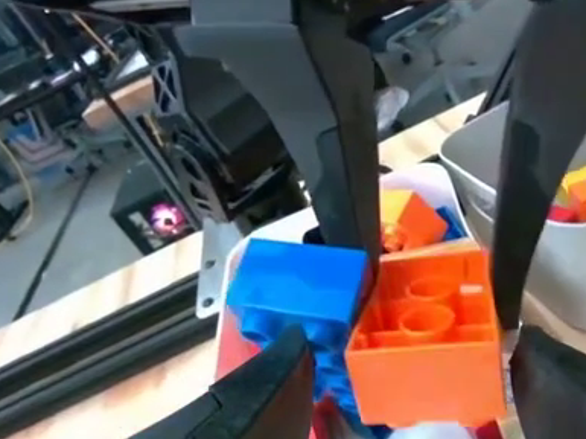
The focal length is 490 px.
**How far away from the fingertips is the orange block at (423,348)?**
roughly 1.0cm

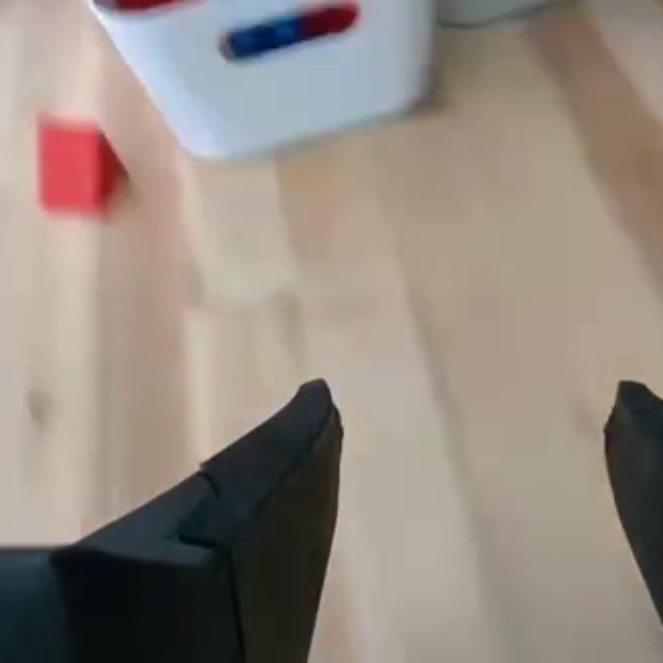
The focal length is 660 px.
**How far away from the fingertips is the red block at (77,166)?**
roughly 24.8cm

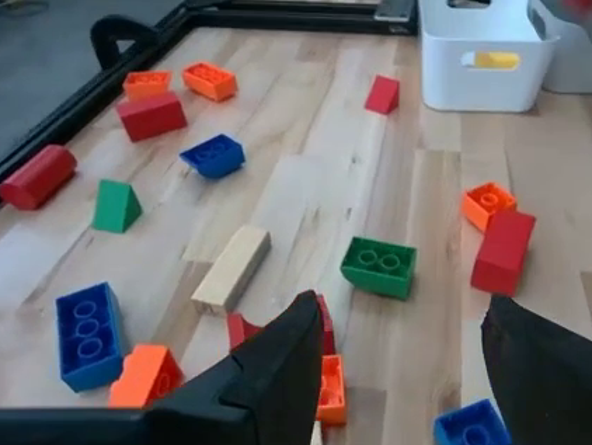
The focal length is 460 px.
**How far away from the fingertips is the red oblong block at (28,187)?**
roughly 39.8cm

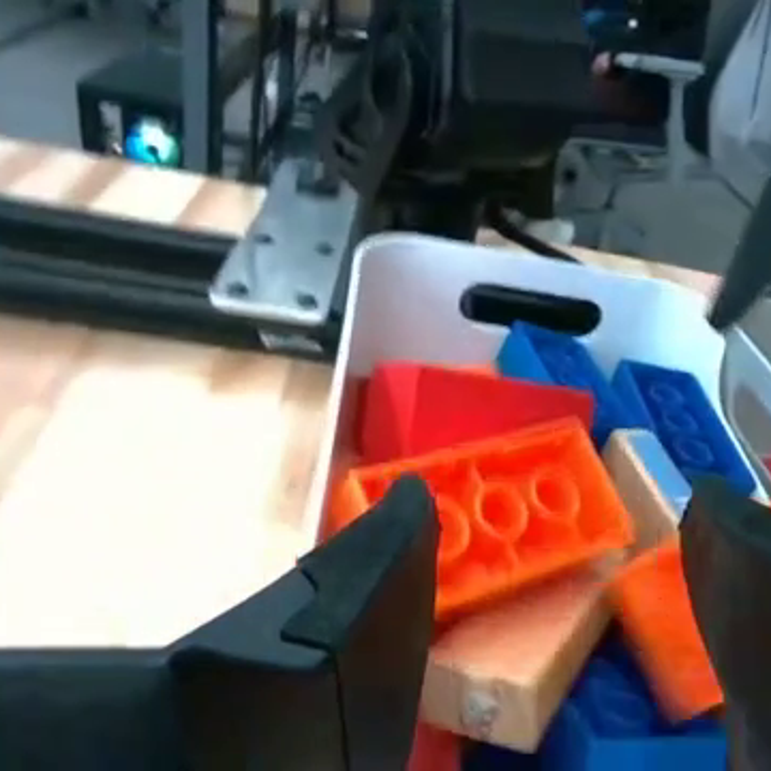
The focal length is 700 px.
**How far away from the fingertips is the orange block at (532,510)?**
roughly 4.4cm

